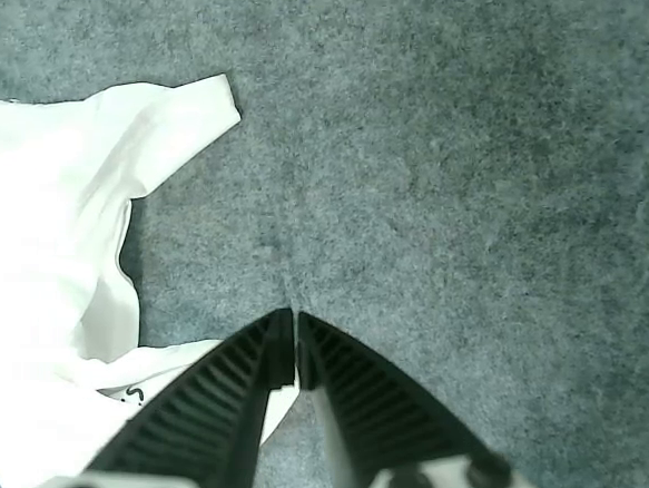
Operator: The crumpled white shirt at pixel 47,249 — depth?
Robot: 0.259 meters
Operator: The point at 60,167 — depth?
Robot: 0.258 meters
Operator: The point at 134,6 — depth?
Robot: 0.273 meters
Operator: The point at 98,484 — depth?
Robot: 0.074 meters
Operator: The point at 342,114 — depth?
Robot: 0.260 meters
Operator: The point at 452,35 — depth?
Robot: 0.249 meters
